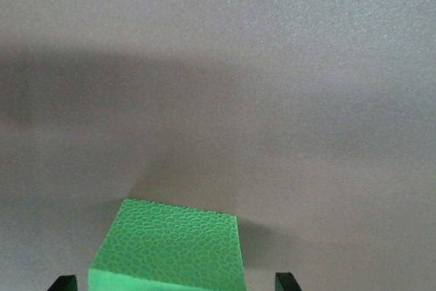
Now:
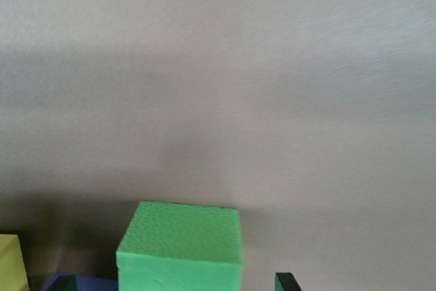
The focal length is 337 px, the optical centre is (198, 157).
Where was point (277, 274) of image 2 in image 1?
on the gripper
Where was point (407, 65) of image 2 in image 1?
out of view
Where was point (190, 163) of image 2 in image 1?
out of view
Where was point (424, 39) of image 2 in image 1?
out of view
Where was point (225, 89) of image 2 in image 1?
out of view
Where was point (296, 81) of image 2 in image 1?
out of view
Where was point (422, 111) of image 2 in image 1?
out of view
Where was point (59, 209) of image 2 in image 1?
out of view
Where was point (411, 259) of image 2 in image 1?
out of view
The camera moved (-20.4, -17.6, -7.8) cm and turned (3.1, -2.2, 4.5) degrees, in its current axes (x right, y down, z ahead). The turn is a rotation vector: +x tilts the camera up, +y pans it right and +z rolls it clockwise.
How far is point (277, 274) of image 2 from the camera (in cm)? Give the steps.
Match in image 1: it moves with the camera, so can't triangulate
Depth by eye: about 14.4 cm
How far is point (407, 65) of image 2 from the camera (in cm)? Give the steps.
Match in image 1: out of view, so can't triangulate
Depth by eye: about 17.9 cm
